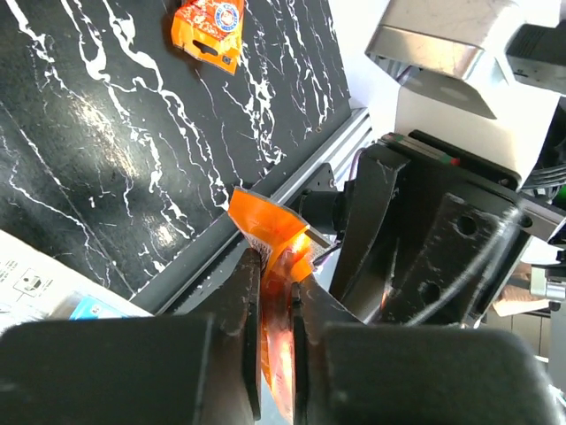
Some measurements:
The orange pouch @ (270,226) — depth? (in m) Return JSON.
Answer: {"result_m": 0.13}
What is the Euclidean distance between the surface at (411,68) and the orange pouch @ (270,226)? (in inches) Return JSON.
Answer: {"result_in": 3}
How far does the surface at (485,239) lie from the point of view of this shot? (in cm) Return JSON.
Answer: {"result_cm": 12}
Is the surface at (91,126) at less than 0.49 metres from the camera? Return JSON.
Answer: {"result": true}
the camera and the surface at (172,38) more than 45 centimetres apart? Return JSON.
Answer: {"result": false}
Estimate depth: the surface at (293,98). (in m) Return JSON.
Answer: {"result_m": 0.50}
